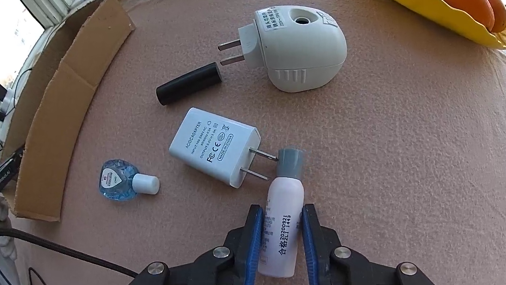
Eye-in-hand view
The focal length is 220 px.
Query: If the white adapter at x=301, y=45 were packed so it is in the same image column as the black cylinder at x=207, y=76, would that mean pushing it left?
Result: yes
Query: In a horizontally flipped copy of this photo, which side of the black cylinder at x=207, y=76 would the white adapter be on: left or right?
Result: left
